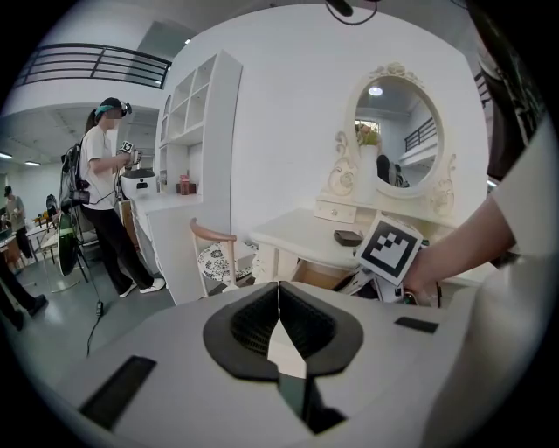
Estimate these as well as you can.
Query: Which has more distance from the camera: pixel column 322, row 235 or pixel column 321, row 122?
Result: pixel column 321, row 122
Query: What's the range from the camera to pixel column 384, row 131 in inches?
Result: 18.1 inches
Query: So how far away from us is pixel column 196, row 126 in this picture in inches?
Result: 27.0 inches
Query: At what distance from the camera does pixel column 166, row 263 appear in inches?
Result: 24.4 inches
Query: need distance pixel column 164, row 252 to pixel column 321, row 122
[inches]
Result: 43.6 inches
